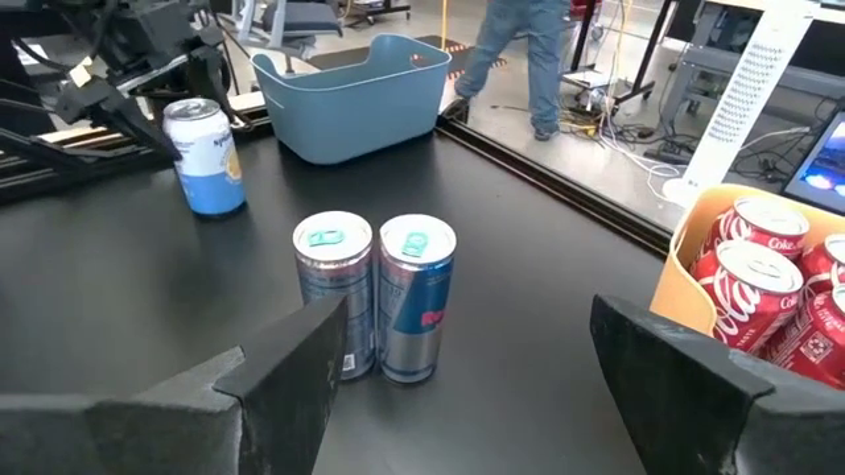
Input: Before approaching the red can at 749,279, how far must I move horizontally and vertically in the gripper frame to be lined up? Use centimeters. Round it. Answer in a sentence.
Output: The in-plane displacement from the gripper axis to the red can at 749,279 amounts to 21 centimeters right and 7 centimeters down.
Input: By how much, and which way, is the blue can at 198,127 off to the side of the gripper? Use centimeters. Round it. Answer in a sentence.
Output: The horizontal offset in the image from the tool tip to the blue can at 198,127 is 25 centimeters left.
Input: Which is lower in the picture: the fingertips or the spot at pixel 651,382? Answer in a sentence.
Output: In the picture, the spot at pixel 651,382 appears lower than the fingertips.
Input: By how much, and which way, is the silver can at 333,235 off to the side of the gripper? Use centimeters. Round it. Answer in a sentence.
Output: The horizontal offset in the image from the tool tip to the silver can at 333,235 is 8 centimeters left.
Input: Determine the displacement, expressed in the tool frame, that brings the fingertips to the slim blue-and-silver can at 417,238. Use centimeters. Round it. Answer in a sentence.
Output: The fingertips will meet the slim blue-and-silver can at 417,238 after a gripper-frame move of 2 centimeters left, 5 centimeters down and 18 centimeters forward.
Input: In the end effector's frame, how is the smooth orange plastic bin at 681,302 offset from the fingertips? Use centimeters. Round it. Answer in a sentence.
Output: In the gripper's own frame, the offset from the fingertips to the smooth orange plastic bin at 681,302 is 18 centimeters right, 10 centimeters down and 18 centimeters forward.
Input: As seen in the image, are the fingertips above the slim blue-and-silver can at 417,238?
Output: No.
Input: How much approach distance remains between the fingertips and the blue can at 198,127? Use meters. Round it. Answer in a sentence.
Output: The approach-axis offset between the TCP and the blue can at 198,127 is 0.37 meters.
